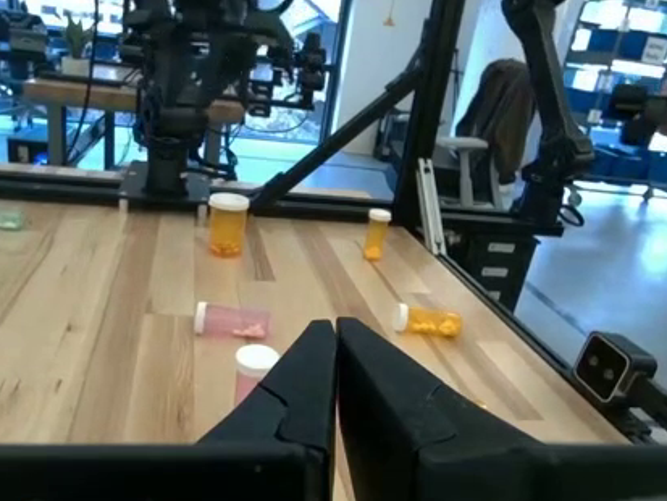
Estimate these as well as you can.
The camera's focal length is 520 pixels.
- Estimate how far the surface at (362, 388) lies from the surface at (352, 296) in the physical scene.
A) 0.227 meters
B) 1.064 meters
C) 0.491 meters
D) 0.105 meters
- C
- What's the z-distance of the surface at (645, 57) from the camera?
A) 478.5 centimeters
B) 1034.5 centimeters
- A
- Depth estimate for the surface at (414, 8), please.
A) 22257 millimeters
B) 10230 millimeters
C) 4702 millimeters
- C
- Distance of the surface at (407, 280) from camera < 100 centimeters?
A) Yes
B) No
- A
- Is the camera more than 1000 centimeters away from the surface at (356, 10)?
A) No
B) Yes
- A
